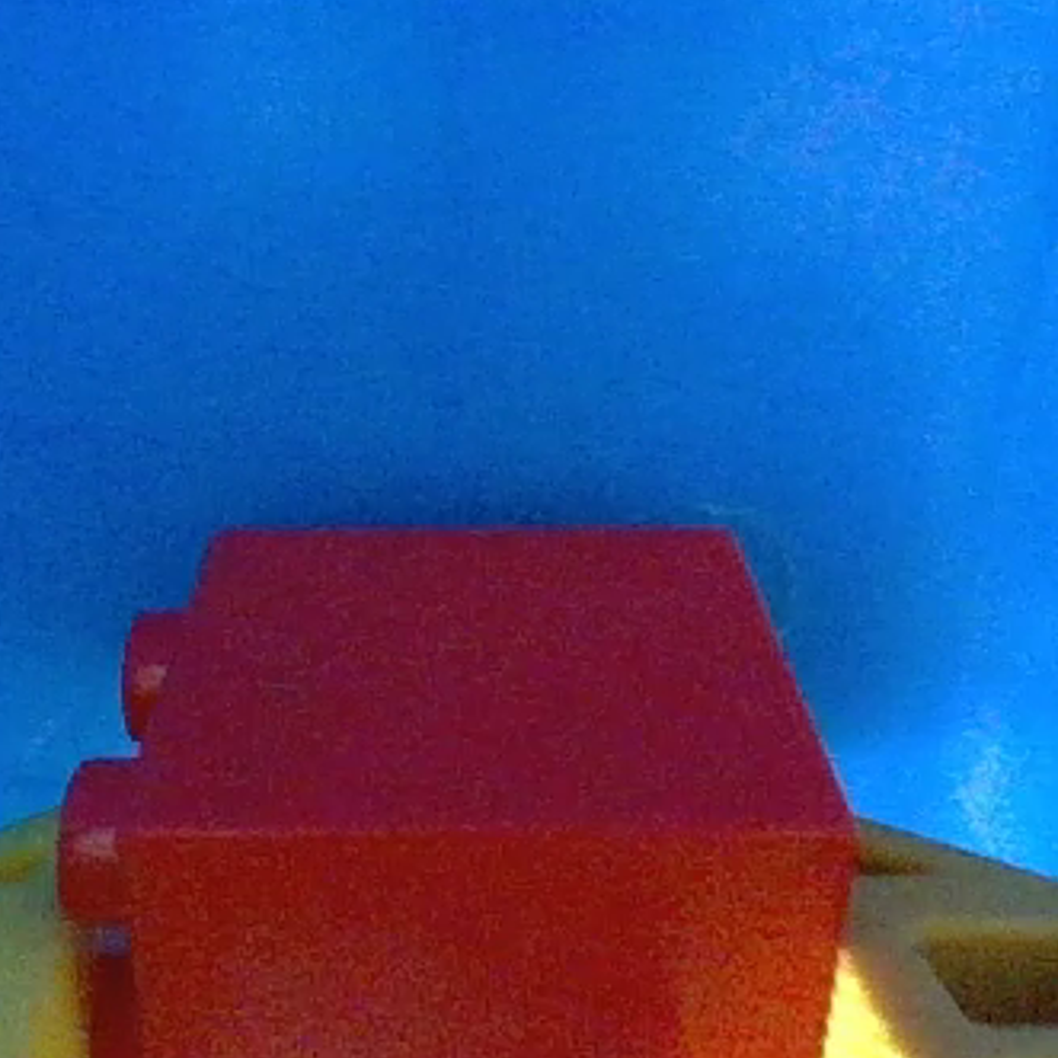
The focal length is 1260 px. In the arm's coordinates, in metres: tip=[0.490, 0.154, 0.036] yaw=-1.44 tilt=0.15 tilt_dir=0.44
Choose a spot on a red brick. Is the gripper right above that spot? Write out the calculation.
Red brick: at (471, 829)
Spot straight below the gripper: (443, 874)
Error right in the picture: about 0.003 m
Error up in the picture: about 0.021 m
Picture right, in the arm's axes = (cos(yaw), sin(yaw)) = (cos(-1.44), sin(-1.44)) = (0.130, -0.991)
Picture up, in the arm's axes = (-sin(yaw), cos(yaw)) = (0.991, 0.130)
Move = error right * picture right + error up * picture up = 0.003 * (0.130, -0.991) + 0.021 * (0.991, 0.130) = (0.021, 0.000) m
Target = tip + move = (0.490, 0.154) + (0.021, 0.000) = (0.511, 0.154) m
Distance to move = sqrt(0.021^2 + 0.000^2) = 0.021 m
Lined up (within 0.02 m)? 0.021 >= 0.02, so no
